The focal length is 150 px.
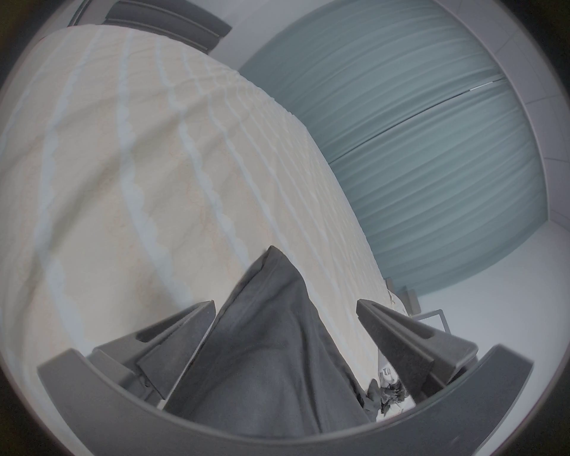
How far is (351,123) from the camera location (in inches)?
43.85

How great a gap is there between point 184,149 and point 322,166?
0.76 meters

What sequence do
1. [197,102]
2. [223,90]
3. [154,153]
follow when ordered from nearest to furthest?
1. [154,153]
2. [197,102]
3. [223,90]

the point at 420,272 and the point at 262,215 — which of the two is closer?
the point at 262,215

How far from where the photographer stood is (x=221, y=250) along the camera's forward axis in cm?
14.2

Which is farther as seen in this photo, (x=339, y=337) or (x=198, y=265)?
(x=339, y=337)

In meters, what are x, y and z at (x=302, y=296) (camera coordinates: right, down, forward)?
(0.021, 0.080, 0.171)

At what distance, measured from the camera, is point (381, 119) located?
995 millimetres

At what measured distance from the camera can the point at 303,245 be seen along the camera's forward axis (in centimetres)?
26.9

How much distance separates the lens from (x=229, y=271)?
0.14 meters

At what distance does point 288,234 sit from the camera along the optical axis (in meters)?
0.24

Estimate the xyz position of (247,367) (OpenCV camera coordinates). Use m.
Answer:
(-0.030, 0.114, 0.097)

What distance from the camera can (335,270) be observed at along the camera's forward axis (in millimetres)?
342

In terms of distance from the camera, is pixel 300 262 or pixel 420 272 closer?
pixel 300 262

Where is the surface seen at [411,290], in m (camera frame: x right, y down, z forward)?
(1.390, 0.687, 1.310)

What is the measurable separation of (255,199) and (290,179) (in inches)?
6.09

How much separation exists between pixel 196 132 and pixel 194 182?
8.4cm

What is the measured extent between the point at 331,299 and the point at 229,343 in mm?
222

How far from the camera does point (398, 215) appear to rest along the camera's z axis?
1.19 meters

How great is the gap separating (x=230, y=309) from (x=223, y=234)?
0.07 meters

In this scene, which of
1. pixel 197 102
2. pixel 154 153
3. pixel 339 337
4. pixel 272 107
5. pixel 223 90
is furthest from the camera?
pixel 272 107

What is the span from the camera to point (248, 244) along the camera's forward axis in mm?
171

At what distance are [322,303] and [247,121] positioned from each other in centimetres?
39.3
